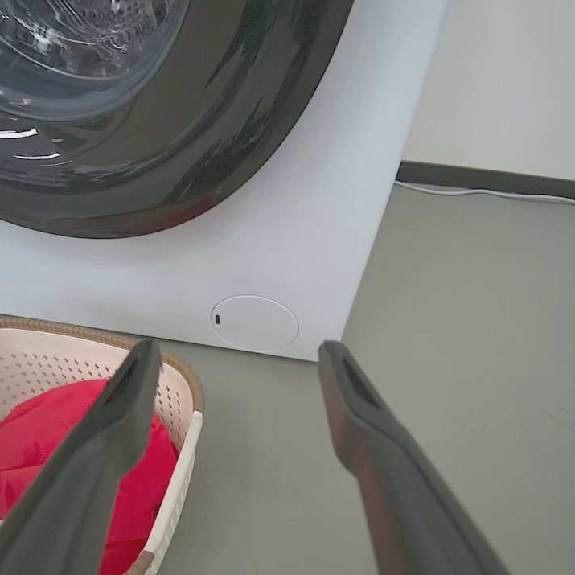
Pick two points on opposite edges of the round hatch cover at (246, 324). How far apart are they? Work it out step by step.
Real size ≈ 12.0 cm
Edges: (211, 324), (298, 324)
Size in the image = 298 - 211 = 87 px
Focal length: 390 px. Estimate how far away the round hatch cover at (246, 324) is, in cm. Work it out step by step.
Depth = focal length × real size / size in the image = 390 × 12.0 / 87 = 53.8 cm
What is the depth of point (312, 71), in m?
0.27
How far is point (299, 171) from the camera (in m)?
0.36
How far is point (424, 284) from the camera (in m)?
0.75
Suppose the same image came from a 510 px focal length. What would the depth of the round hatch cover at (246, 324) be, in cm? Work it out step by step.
Depth = focal length × real size / size in the image = 510 × 12.0 / 87 = 70.3 cm
